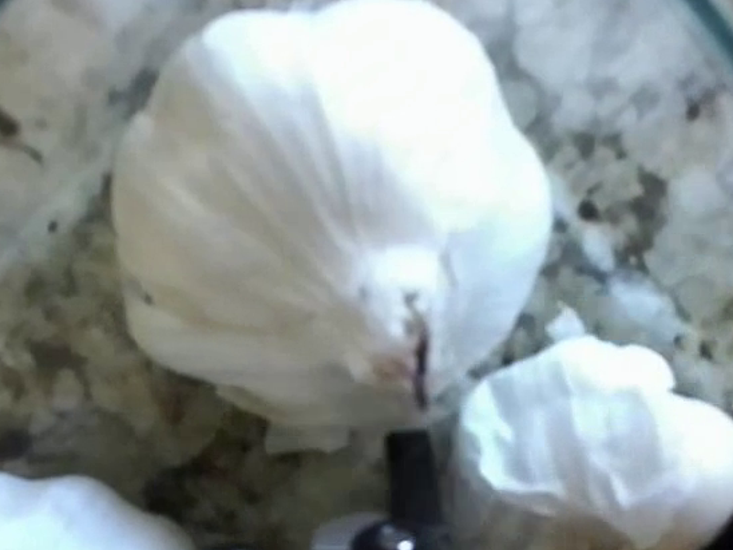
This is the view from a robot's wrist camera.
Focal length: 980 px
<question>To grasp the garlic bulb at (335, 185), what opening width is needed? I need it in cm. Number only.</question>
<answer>6.1</answer>
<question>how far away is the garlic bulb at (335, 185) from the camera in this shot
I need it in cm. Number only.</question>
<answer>12.0</answer>
